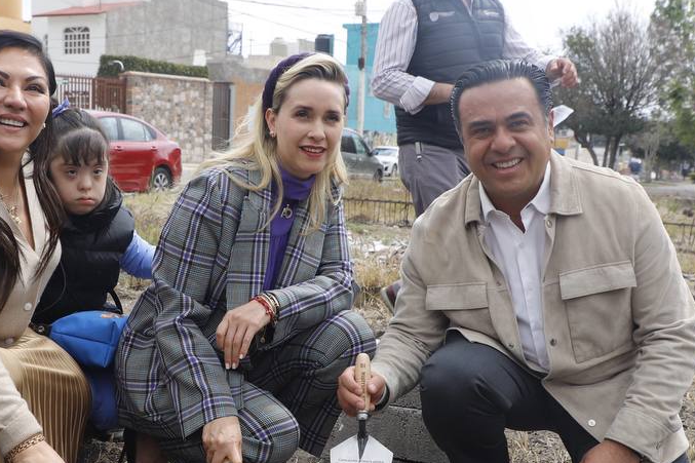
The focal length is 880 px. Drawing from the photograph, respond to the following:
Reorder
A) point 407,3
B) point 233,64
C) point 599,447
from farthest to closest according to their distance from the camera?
point 233,64, point 407,3, point 599,447

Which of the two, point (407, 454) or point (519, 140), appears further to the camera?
point (407, 454)

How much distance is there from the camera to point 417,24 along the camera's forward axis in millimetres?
4060

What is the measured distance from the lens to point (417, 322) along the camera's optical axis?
106 inches

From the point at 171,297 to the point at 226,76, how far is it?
33.0m

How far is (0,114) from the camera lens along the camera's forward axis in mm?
2352

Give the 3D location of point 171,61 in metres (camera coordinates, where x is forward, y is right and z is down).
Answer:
(37.68, -7.62, -7.41)

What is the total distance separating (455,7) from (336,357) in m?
2.01

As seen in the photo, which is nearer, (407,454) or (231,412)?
(231,412)

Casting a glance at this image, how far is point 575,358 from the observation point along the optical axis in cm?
248

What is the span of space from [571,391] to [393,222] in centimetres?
798

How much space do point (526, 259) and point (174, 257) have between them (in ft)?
3.32

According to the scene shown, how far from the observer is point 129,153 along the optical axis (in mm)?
12361

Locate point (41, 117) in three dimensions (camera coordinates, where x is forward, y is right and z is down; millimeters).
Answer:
(2431, -872, -327)

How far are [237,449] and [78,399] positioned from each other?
57cm

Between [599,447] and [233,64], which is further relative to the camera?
[233,64]

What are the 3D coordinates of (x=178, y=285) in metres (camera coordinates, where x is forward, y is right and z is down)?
(2.57, -0.50, 0.16)

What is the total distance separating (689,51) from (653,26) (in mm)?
2671

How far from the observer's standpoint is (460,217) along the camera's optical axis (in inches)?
102

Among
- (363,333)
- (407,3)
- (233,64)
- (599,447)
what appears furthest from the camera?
(233,64)

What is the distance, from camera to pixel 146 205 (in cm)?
839

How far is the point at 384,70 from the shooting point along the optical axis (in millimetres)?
4057

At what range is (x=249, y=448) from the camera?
8.13 feet
